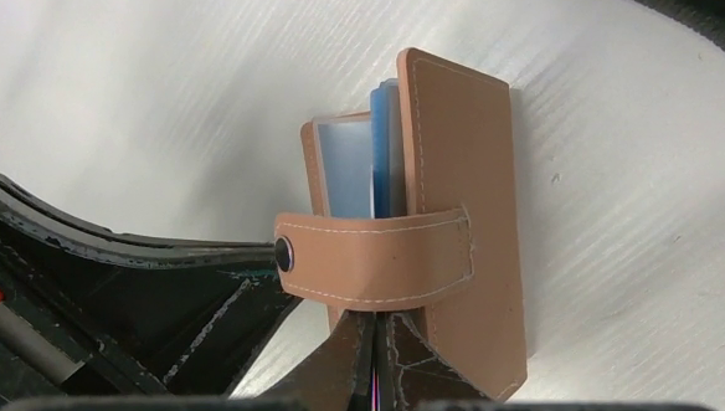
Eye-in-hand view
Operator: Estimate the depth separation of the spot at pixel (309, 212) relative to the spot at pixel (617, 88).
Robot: Depth difference is 2.2 inches.
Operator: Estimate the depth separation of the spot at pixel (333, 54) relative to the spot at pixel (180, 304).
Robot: Depth difference is 1.5 inches.
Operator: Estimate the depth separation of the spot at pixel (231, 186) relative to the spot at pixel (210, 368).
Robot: Depth difference is 2.3 inches.
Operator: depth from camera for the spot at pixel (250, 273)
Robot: Looks like 8.0 inches.
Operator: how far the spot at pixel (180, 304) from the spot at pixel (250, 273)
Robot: Just about 1.1 inches.
